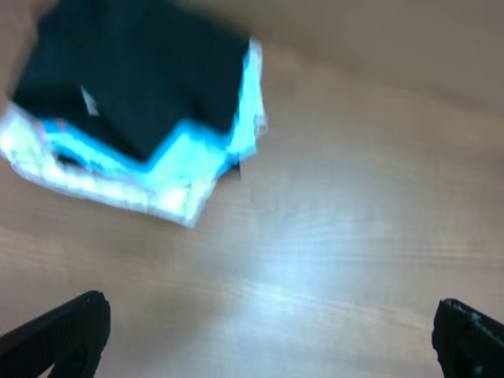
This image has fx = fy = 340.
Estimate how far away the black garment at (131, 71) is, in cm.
31.6
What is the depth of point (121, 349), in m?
0.421
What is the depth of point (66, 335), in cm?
7.6
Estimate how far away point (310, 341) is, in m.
0.460
